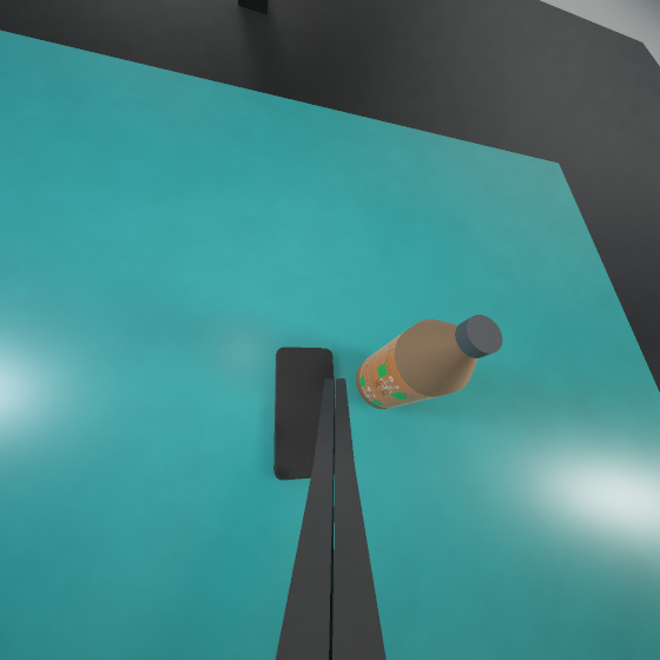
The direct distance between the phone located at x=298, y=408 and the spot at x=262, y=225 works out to twenty-six centimetres.
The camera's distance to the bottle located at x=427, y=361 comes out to twenty-four centimetres.
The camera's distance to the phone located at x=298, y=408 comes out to thirty-three centimetres.
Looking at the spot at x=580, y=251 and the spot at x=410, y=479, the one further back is the spot at x=580, y=251.
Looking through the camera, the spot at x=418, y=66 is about two hundred thirteen centimetres away.
